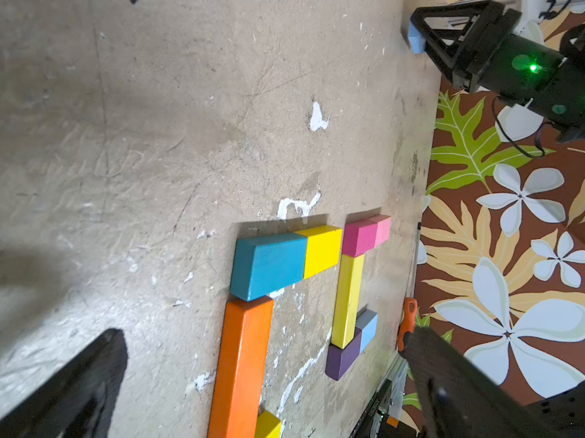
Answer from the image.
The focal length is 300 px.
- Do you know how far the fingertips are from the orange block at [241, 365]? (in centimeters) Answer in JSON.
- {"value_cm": 8.6}
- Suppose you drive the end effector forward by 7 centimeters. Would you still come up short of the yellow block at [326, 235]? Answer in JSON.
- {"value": true}
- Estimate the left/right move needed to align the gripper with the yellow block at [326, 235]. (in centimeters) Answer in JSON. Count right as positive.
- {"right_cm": 4.2}
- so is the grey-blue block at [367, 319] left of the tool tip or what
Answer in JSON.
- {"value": false}
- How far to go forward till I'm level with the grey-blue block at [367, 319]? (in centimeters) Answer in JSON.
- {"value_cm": 19.5}
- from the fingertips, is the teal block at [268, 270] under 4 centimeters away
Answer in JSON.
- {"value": false}
